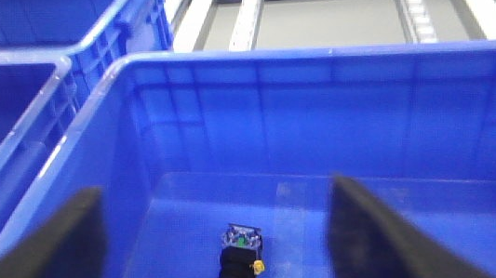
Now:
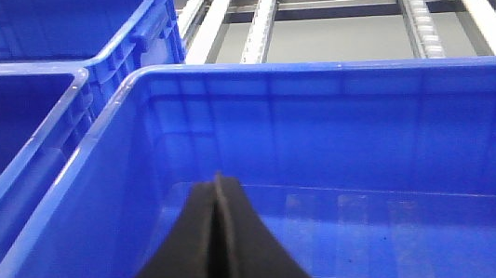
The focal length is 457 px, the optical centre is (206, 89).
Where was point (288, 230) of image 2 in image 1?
[279, 220]
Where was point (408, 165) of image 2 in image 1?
[399, 152]
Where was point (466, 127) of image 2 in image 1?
[459, 113]
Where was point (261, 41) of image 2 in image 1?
[251, 25]
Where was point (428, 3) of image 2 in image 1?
out of view
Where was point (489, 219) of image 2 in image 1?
[481, 205]
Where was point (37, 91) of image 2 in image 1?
[19, 81]
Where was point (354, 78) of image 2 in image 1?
[345, 65]
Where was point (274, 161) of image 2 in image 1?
[264, 149]
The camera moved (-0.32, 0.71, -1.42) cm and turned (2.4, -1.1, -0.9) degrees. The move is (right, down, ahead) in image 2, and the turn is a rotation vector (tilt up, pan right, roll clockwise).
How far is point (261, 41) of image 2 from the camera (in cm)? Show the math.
In image 1: (251, 25)
Lens distortion: small
Without the rotation = (251, 25) rotated by (-2.4, 1.1, 0.9) degrees = (260, 45)
Parallax in y = 45 - 41 = 4 px, too small to triangulate
Estimated depth: about 87.5 cm
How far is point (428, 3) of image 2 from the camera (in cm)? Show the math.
In image 1: out of view, so can't triangulate
Estimated depth: about 99.9 cm
